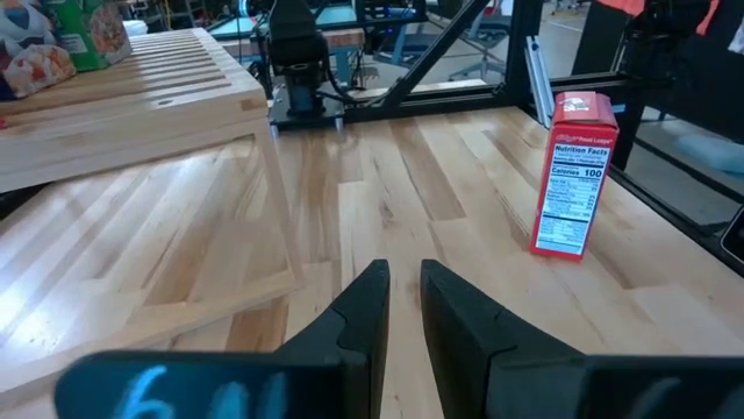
- Relative move from jaws to the green cereal box near 88,18? Measure in inches.
- 9.4 inches left, 3.9 inches up and 9.3 inches forward.
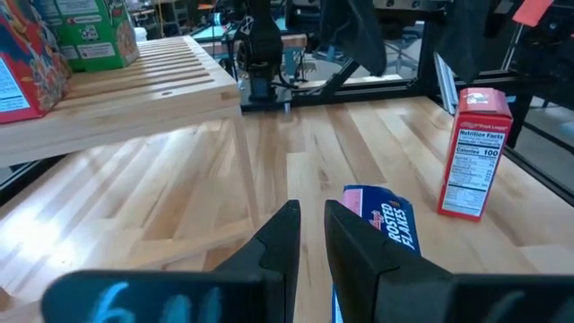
- Relative move from jaws to the green cereal box near 96,18? Measure in inches.
- 8.4 inches left, 3.8 inches up and 9.5 inches forward.
